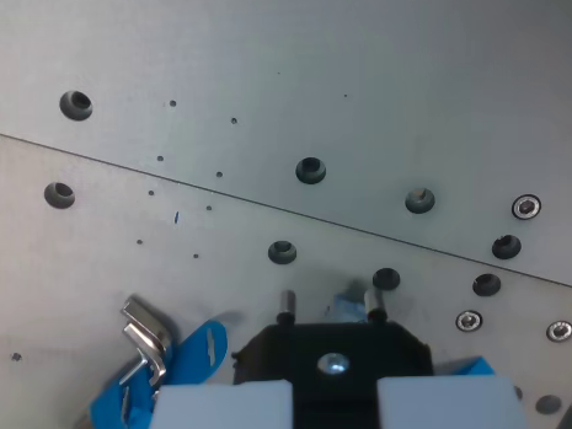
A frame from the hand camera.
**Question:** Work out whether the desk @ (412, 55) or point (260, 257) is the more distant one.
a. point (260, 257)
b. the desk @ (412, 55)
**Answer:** a.

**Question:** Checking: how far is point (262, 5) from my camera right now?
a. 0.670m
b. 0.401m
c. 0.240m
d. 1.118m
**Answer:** b.

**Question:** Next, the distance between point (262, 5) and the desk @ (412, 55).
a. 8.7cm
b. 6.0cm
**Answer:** a.

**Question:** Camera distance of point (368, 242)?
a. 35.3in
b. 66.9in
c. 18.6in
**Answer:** c.

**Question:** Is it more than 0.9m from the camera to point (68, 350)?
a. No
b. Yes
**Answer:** a.

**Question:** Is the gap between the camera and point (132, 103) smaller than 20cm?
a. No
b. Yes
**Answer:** a.

